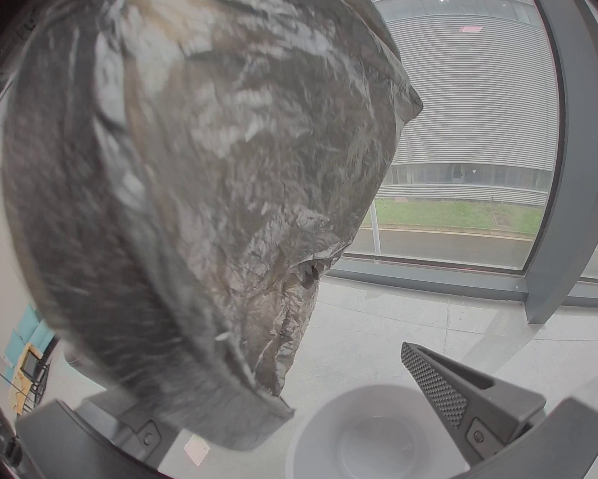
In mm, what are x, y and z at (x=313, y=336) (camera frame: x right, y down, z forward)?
(42, 301, 538)

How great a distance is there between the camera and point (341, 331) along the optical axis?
518 millimetres

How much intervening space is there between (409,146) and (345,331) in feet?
1.783

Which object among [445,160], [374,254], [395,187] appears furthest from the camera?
[374,254]

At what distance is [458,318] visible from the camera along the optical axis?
39.3 centimetres

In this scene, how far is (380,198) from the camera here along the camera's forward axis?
1.743 ft

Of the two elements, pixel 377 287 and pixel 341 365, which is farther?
pixel 377 287

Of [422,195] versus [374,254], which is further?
[374,254]

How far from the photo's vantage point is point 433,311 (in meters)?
0.448

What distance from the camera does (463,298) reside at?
1.416 ft

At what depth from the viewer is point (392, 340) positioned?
43.4cm

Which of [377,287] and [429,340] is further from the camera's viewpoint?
[377,287]

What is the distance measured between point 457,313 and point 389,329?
0.211 meters

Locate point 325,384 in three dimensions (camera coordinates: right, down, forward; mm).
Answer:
(66, 373, 401)

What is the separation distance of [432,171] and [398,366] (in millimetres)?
505

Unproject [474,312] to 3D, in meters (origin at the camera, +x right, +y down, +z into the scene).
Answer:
(0.506, 0.203, 0.380)

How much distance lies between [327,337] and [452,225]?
1.634 ft

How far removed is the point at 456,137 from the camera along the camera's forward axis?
321 millimetres

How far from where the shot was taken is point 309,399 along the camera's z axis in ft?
1.247

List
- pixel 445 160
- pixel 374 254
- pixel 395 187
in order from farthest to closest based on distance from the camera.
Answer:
1. pixel 374 254
2. pixel 395 187
3. pixel 445 160

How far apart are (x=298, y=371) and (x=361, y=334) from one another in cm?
21.1

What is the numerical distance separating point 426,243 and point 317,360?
486mm

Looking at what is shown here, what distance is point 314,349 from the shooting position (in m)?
0.500
